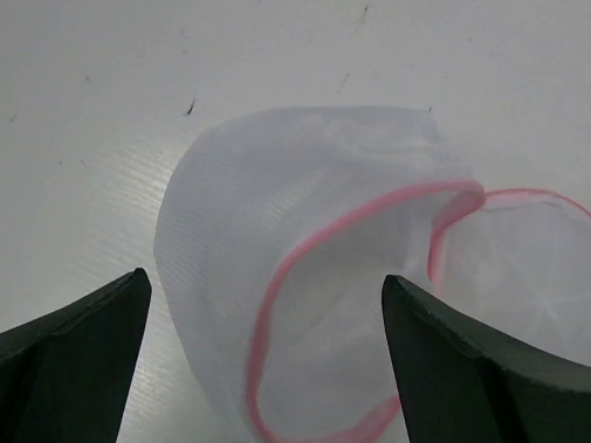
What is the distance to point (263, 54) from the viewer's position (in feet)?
1.048

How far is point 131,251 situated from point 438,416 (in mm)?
234

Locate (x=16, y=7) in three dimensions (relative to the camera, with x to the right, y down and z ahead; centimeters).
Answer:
(-18.7, -14.4, 30.2)

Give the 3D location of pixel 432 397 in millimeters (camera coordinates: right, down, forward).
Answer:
(31, 40, 102)

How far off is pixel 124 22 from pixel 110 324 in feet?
0.862

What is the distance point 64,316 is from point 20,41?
27.5cm

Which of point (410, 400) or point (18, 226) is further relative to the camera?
point (18, 226)

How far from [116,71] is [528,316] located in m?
0.326

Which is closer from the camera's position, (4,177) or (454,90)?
(4,177)

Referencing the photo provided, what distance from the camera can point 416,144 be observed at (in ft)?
1.065

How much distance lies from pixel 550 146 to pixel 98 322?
0.337 meters

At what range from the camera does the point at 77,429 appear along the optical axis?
0.097 meters

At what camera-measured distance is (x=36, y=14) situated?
30.3 centimetres

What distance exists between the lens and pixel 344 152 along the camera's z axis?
316 mm

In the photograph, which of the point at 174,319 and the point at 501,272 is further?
the point at 501,272

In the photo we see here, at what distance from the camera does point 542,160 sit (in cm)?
33.6

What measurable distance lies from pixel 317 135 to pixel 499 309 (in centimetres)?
17.2

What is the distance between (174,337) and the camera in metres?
0.284

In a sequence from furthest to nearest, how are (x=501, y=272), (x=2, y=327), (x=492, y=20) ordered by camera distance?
(x=492, y=20) > (x=501, y=272) > (x=2, y=327)

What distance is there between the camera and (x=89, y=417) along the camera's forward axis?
4.07 inches

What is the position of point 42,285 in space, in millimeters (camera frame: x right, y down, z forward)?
(-157, 40, 278)

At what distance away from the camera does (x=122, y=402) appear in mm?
123

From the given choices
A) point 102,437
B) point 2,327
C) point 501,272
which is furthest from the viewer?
point 501,272
